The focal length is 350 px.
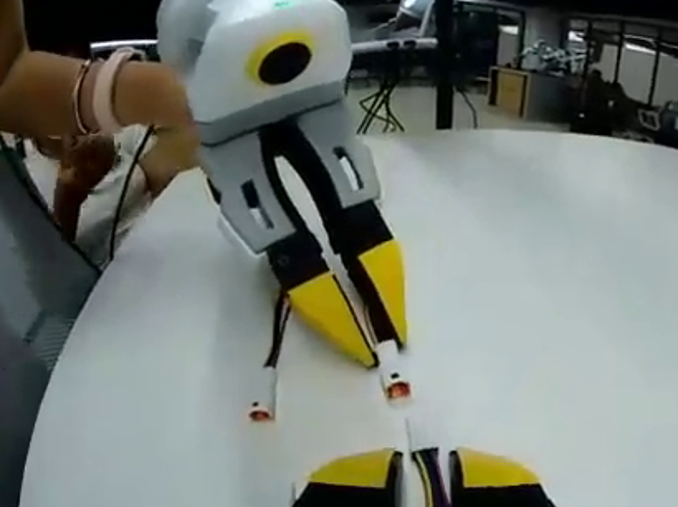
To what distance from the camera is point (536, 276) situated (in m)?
0.20

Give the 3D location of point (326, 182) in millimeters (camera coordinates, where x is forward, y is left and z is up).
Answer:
(176, 7, 36)

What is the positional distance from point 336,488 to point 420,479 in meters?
0.05

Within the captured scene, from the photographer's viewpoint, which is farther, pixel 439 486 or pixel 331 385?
pixel 331 385

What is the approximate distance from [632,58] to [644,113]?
1.01 m

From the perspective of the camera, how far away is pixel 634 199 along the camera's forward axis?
29.4cm

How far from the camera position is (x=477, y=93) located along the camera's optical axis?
490.4 centimetres

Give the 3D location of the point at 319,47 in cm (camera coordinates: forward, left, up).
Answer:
(13.0, 1.3, 8.7)

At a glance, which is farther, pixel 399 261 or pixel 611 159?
pixel 611 159

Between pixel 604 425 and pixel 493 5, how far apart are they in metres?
6.47

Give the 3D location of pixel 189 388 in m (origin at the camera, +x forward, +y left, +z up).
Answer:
(0.163, 0.082, -0.067)

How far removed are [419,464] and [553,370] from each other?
0.269ft

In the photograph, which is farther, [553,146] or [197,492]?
[553,146]

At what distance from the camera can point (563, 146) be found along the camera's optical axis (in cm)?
47.0

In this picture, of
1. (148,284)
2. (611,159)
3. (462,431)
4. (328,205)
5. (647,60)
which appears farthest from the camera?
(647,60)

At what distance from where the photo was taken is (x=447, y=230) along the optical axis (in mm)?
261

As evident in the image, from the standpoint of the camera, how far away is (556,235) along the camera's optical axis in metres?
0.24

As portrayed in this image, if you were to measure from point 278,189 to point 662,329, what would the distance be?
238mm

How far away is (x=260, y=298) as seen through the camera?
21.8cm

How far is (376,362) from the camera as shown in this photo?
160mm

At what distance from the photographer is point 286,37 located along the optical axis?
11.8cm

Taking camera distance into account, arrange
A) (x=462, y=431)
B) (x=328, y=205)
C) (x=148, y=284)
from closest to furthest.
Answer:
1. (x=462, y=431)
2. (x=328, y=205)
3. (x=148, y=284)

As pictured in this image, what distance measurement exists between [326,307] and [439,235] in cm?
13.5
